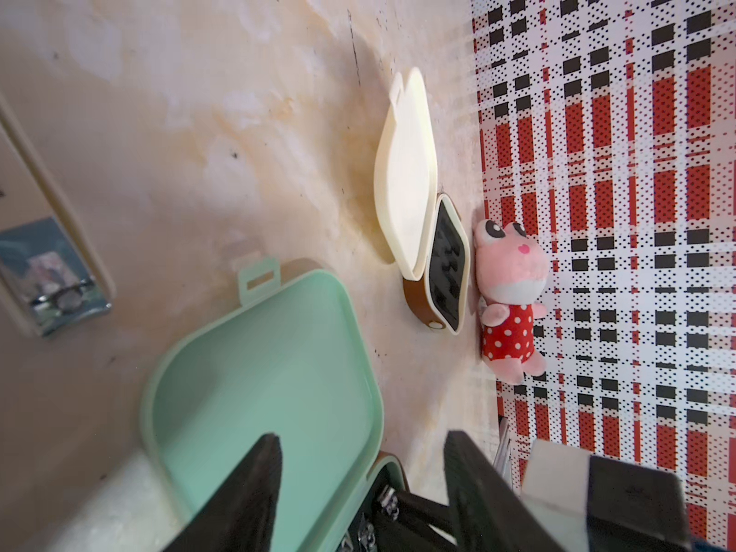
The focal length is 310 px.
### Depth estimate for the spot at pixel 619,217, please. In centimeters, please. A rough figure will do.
47 cm

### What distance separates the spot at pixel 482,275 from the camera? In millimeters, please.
418 mm

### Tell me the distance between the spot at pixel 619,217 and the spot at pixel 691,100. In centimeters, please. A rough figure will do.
15 cm

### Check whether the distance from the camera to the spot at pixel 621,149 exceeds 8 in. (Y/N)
Y

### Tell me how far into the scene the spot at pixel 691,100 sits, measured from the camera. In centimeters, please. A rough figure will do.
42 cm

